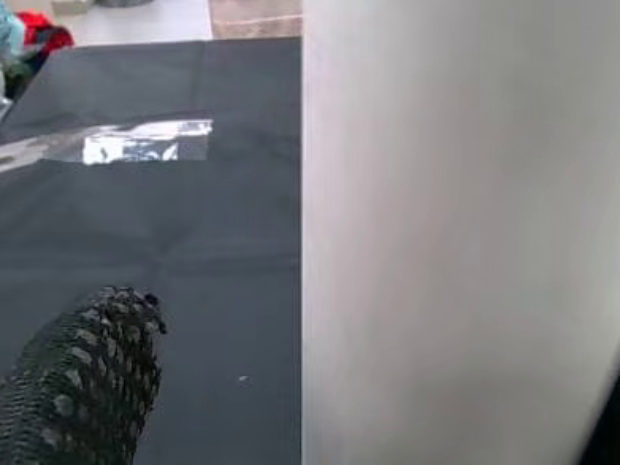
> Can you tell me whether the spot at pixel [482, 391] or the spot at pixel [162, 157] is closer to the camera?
spot at pixel [482, 391]
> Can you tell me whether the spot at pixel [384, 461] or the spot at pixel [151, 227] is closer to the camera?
spot at pixel [384, 461]
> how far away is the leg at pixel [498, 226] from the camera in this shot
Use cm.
5.7
